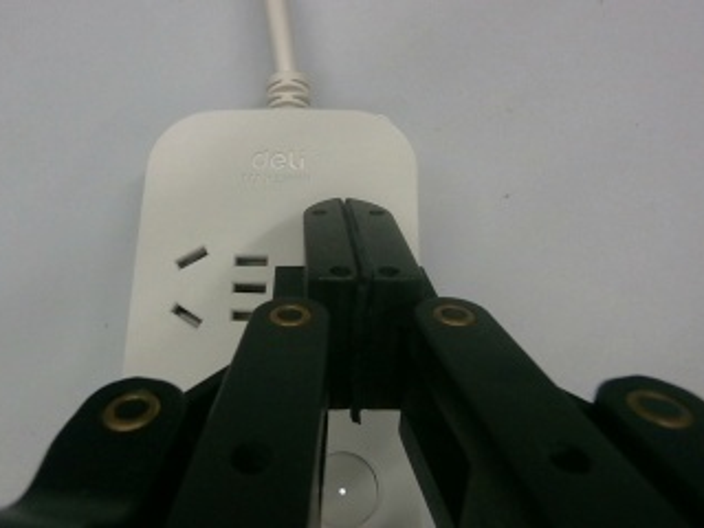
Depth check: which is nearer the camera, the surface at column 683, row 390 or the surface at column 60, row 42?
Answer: the surface at column 683, row 390
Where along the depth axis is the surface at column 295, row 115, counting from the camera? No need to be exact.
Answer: 0.12 m
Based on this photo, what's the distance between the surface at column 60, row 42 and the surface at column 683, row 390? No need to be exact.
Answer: 0.20 m
